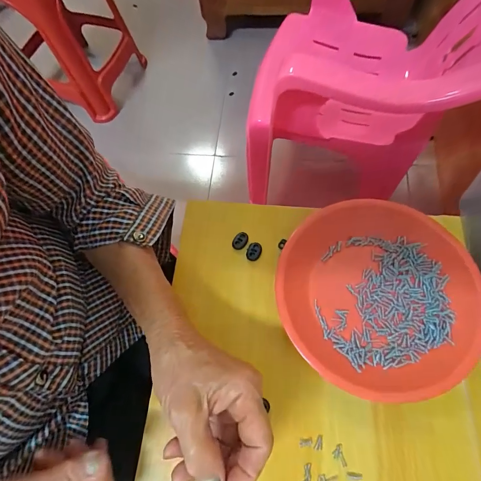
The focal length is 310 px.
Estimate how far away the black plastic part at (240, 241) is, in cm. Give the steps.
Edge pixels: (240, 232), (240, 250)
True size ≈ 2.0 cm
Apparent size = 250 − 232 = 18 px
Distance from the camera = focal length × true size ÷ apparent size = 310 × 2.0 ÷ 18 = 34.4 cm
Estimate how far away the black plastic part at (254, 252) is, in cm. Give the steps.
Edge pixels: (254, 242), (254, 261)
True size ≈ 2.2 cm
Apparent size = 261 − 242 = 19 px
Distance from the camera = focal length × true size ÷ apparent size = 310 × 2.2 ÷ 19 = 35.9 cm
